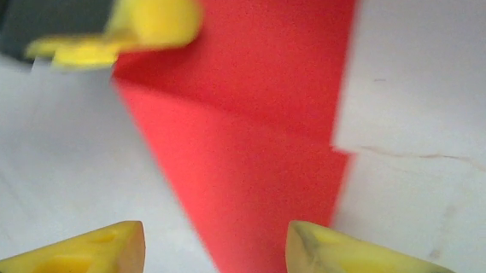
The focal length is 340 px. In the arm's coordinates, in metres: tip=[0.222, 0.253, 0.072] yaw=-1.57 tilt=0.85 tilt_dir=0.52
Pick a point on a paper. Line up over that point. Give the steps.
Paper: pixel (264, 42)
Going straight down, the gripper lands at: (274, 227)
Gap right in the picture ~ -0.001 m
Gap up in the picture ~ 0.081 m
Picture right, in the arm's axes = (cos(yaw), sin(yaw)) = (cos(-1.57), sin(-1.57)) = (0.001, -1.000)
Picture up, in the arm's axes = (-sin(yaw), cos(yaw)) = (1.000, 0.001)
Move = gap right * picture right + gap up * picture up = -0.001 * (0.001, -1.000) + 0.081 * (1.000, 0.001) = (0.081, 0.001) m
Goal = tip + move = (0.222, 0.253) + (0.081, 0.001) = (0.303, 0.254) m
Distance to move = sqrt(0.081**2 + 0.001**2) = 0.081 m
Lined up already (within 0.02 m)? 0.081 >= 0.02, so no
